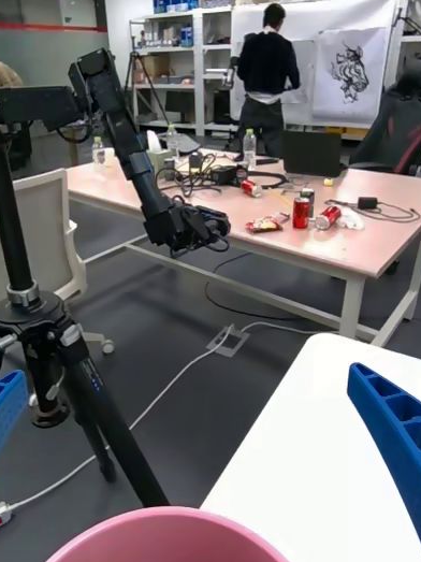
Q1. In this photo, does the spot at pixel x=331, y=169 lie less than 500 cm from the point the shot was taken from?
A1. yes

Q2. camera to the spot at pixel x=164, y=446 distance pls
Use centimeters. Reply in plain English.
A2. The spot at pixel x=164, y=446 sits 157.3 cm from the camera.

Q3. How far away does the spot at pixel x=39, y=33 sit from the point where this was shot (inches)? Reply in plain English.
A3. The camera sees the spot at pixel x=39, y=33 at a depth of 253.9 in.

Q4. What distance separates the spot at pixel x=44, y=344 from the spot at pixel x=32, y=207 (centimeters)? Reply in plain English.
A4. The direct distance between the spot at pixel x=44, y=344 and the spot at pixel x=32, y=207 works out to 107.3 cm.

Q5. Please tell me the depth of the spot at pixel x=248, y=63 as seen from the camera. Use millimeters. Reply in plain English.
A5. Measured from the camera, the spot at pixel x=248, y=63 is 3496 mm away.

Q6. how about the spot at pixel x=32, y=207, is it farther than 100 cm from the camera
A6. yes

